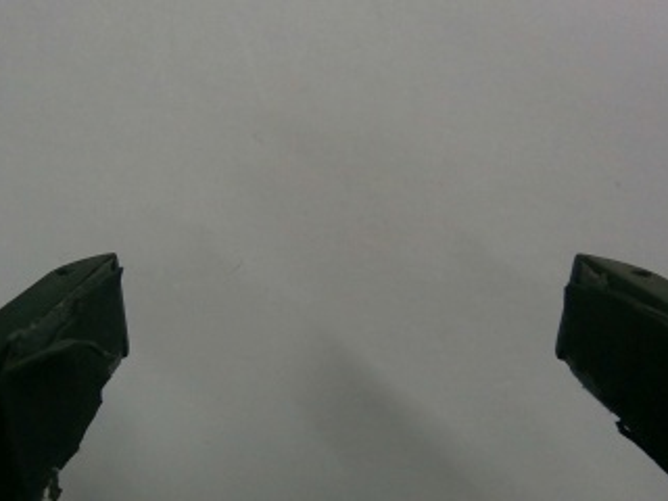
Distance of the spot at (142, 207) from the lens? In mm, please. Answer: approximately 181 mm
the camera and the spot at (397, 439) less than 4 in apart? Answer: no
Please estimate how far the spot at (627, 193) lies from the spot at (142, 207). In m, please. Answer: approximately 0.207 m
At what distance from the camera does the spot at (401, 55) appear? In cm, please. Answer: approximately 23.1 cm
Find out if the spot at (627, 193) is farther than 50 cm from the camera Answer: no
